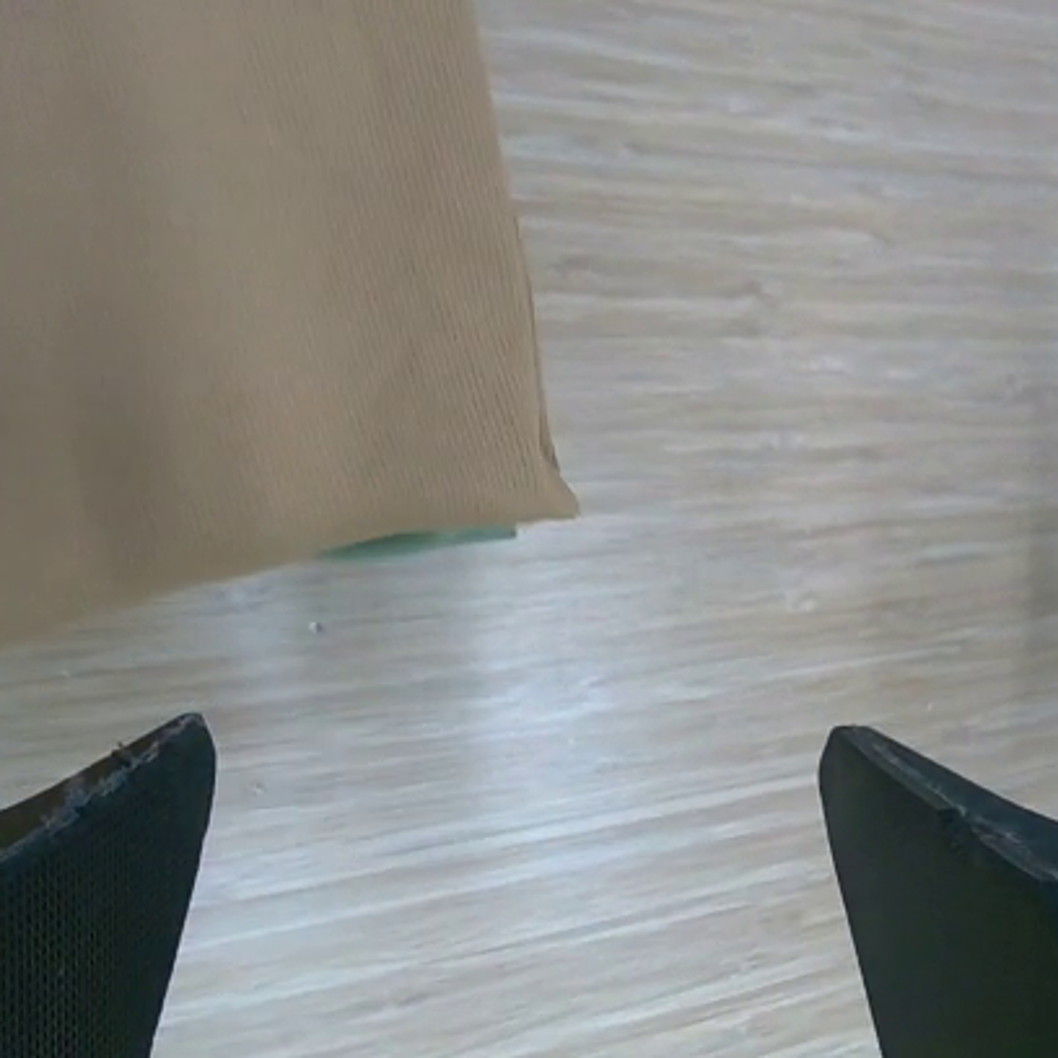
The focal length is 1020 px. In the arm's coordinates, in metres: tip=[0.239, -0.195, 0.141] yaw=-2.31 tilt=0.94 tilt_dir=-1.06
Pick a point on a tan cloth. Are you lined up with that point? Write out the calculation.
Tan cloth: at (110, 312)
Spot straight below the gripper: (339, 695)
Offset right in the image ≈ -0.056 m
Offset up in the image ≈ 0.080 m
Image right, in the arm's axes = (cos(yaw), sin(yaw)) = (cos(-2.31), sin(-2.31)) = (-0.674, -0.739)
Image up, in the arm's axes = (-sin(yaw), cos(yaw)) = (0.739, -0.674)
Move = offset right × image right + offset up × image up = -0.056 × (-0.674, -0.739) + 0.080 × (0.739, -0.674) = (0.097, -0.013) m
New position = tip + move = (0.239, -0.195) + (0.097, -0.013) = (0.336, -0.208) m
Length of the move = √(0.097² + (-0.013)²) = 0.098 m
Lined up (within 0.02 m)? 0.098 ≥ 0.02, so no
